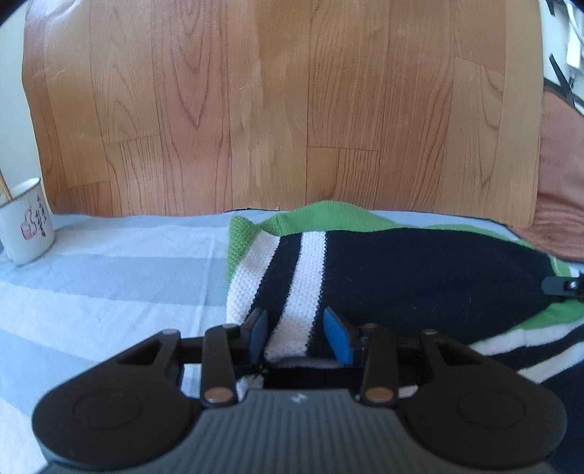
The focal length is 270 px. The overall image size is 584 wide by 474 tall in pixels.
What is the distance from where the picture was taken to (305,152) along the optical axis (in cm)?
28.9

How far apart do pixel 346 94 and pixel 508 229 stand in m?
0.289

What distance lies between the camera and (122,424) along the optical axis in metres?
0.042

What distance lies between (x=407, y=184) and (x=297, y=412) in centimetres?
31.4

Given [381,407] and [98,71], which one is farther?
[98,71]

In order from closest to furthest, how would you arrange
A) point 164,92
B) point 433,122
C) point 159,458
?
point 159,458 → point 164,92 → point 433,122

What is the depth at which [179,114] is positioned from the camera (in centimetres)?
25.5

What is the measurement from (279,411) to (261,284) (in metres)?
0.116

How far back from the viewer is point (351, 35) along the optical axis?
0.214 m

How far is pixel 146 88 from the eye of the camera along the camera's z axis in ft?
0.754

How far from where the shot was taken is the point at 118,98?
229 mm

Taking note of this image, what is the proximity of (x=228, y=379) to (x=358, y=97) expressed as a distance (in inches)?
11.40

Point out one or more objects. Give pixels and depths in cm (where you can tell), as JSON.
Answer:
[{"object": "white enamel mug", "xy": [25, 222]}, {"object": "small knitted garment", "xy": [402, 270]}, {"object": "blue-and-white striped cloth", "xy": [109, 283], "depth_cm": 19.3}, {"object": "wooden board", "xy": [284, 109], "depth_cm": 26.2}]

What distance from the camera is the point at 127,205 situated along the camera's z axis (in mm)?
297

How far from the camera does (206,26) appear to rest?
0.646 ft

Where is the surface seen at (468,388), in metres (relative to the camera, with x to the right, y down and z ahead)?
(0.045, 0.036, 0.054)

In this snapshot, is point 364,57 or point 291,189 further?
point 291,189

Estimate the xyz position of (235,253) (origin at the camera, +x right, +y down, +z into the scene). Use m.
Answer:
(-0.041, 0.001, 0.177)
